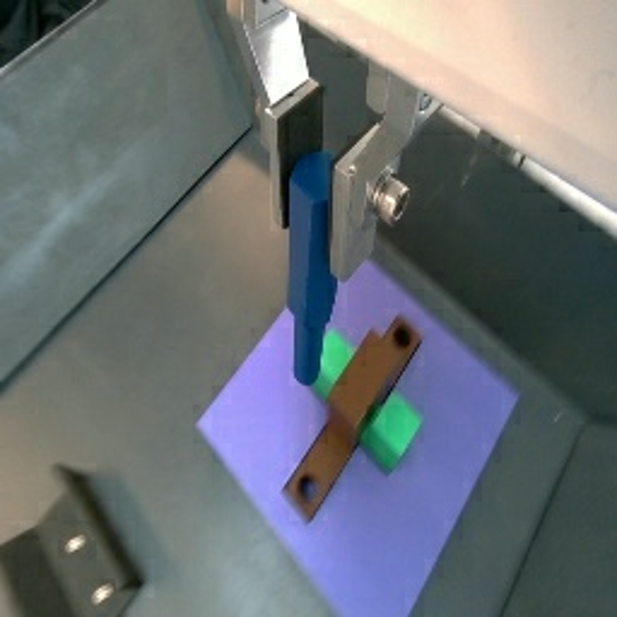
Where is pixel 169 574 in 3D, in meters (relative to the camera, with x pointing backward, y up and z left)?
(-0.383, -0.206, 0.135)

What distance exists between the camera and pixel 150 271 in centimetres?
51.5

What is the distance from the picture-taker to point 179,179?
1.798ft

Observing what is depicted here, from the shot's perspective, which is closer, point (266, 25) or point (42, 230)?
point (266, 25)

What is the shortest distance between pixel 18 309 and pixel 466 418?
1.743 feet

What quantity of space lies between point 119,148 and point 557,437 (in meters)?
0.602

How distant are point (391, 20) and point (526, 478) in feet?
1.412

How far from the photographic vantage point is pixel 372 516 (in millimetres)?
342

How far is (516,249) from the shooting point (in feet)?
1.283

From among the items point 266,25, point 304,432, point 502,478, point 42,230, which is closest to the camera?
point 266,25

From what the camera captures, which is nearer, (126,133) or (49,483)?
(49,483)

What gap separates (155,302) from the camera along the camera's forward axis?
1.631 ft

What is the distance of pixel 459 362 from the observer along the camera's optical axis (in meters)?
0.389

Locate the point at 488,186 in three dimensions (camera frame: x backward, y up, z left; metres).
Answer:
(-0.386, 0.094, -0.193)

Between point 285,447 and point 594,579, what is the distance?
281 mm

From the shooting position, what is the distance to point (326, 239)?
14.1 centimetres

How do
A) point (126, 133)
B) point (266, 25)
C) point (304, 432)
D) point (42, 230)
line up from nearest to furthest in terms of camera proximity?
point (266, 25)
point (304, 432)
point (42, 230)
point (126, 133)

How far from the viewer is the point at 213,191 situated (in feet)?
1.832

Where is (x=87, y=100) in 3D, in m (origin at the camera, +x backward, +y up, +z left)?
(-0.488, 0.205, 0.280)

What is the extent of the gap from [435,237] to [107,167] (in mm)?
433

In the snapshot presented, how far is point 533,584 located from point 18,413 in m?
0.580

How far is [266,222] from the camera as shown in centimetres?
53.3
